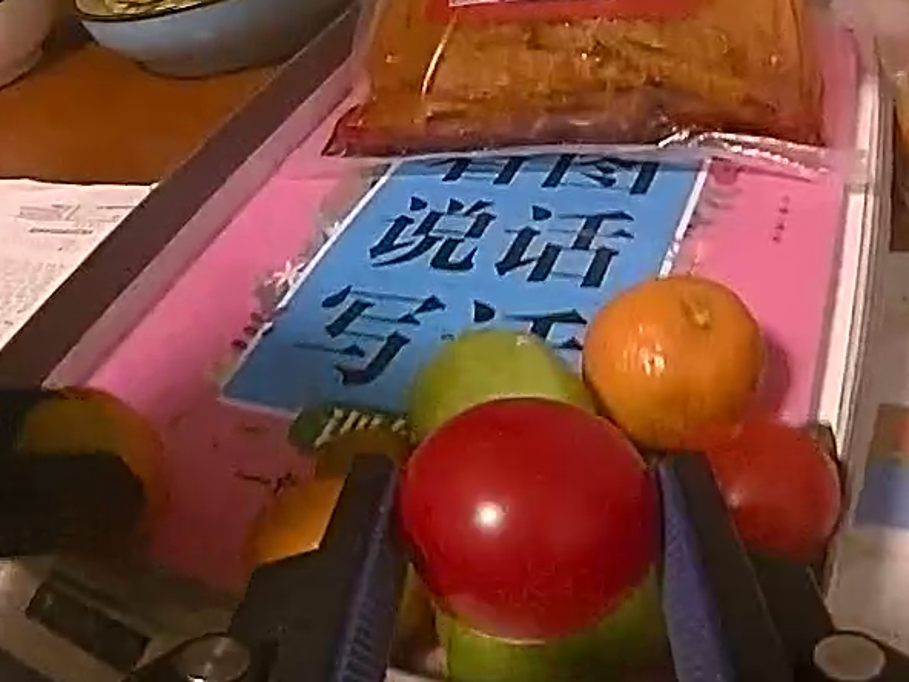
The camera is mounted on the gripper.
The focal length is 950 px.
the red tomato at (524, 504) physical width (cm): 3
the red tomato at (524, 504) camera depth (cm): 11
